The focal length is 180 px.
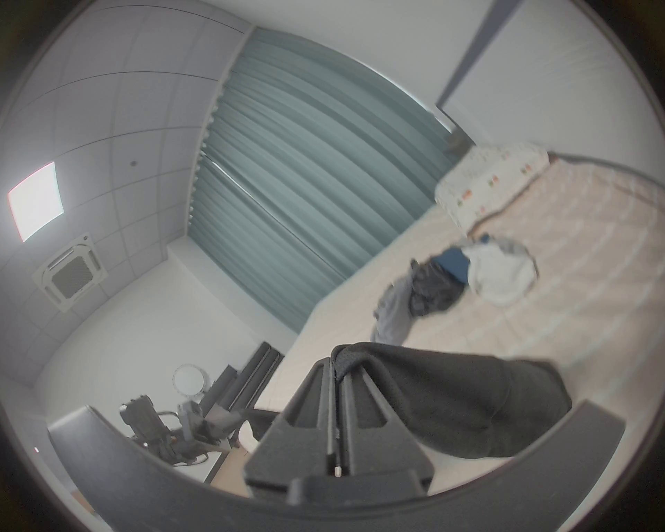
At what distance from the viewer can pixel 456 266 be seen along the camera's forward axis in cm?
40.2

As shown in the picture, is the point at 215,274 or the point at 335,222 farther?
the point at 215,274

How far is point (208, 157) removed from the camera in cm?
180.8

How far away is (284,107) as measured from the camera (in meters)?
1.286

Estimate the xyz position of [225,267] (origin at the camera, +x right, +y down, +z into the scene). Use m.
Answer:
(-1.794, 0.018, 2.755)

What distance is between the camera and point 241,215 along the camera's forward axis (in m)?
2.079

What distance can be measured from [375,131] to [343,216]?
2.626ft

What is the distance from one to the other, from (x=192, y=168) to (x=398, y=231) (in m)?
2.773

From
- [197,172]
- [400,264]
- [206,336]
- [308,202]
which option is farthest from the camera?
[206,336]

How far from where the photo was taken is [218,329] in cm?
255.7

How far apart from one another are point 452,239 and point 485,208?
6.99 inches

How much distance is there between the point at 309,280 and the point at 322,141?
155.6 cm

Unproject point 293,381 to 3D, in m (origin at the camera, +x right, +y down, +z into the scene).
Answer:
(-0.220, 0.652, 0.898)

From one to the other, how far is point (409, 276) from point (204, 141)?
2.755 meters

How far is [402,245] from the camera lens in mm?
1079

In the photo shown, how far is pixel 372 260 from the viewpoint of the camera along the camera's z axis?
4.689 feet

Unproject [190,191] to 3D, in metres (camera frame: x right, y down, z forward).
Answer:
(-2.144, -1.138, 2.155)

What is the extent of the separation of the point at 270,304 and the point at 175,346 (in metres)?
1.685

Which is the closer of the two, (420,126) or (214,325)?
(420,126)

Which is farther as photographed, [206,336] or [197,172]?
[206,336]

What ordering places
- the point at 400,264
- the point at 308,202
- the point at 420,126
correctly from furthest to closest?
the point at 308,202, the point at 420,126, the point at 400,264

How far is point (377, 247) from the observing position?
5.643 feet

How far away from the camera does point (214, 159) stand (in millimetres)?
1792
